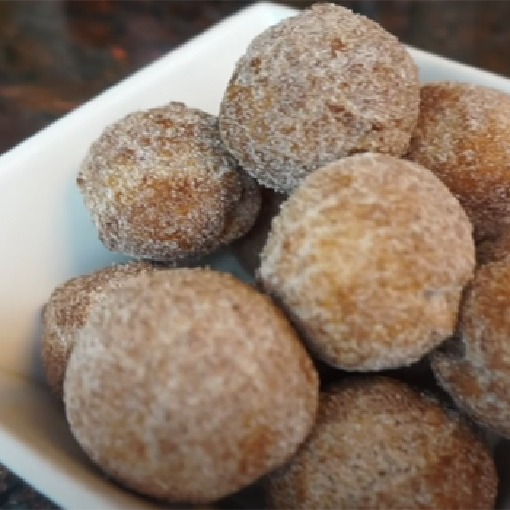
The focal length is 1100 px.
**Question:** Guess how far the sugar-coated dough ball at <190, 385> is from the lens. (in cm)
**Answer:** 16.8

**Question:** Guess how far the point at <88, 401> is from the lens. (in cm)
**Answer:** 17.6

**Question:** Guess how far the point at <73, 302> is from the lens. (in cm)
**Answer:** 21.4

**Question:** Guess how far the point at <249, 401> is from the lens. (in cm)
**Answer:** 16.9

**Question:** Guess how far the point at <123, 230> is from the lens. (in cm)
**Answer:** 21.7

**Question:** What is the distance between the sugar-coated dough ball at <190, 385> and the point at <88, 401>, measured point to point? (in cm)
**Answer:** 1.9

